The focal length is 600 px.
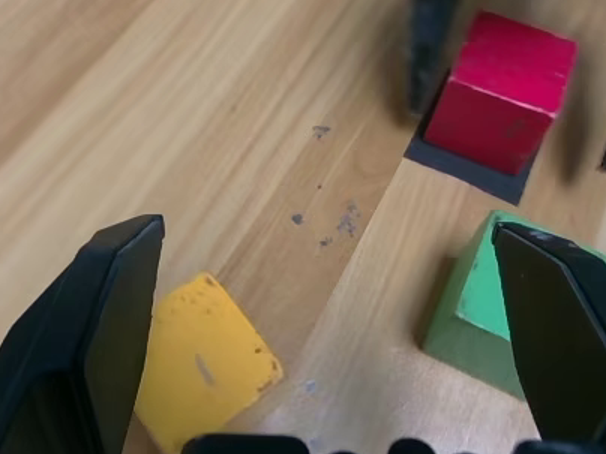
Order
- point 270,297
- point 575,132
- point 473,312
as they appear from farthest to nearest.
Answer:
1. point 575,132
2. point 270,297
3. point 473,312

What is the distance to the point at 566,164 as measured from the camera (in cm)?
25.0

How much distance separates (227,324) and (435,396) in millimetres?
80

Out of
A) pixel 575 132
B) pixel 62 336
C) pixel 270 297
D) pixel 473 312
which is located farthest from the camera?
pixel 575 132

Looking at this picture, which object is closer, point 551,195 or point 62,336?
point 62,336

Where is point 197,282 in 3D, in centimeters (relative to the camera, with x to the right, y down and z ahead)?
(-3.1, 1.6, 17.5)

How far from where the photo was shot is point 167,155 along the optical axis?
24.3 cm

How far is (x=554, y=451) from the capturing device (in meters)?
0.064

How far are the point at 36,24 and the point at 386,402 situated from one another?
0.229 m

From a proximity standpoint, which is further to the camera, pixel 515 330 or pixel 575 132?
pixel 575 132

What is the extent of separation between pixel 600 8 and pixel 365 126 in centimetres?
14.4

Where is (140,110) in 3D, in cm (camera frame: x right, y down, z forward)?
(-7.0, -5.0, 25.3)

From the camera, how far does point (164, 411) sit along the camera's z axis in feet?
0.515

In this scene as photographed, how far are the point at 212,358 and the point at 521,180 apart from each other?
15.0 centimetres

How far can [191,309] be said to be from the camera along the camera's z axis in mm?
171

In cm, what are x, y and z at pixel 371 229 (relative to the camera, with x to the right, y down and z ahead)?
(2.6, 0.1, 23.1)

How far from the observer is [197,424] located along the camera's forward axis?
0.509 ft

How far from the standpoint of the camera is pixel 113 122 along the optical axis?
9.83 inches

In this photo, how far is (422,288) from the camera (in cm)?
22.1

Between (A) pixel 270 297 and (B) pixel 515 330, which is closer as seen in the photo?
(B) pixel 515 330

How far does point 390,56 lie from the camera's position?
0.274 meters

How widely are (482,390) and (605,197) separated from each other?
0.327 ft
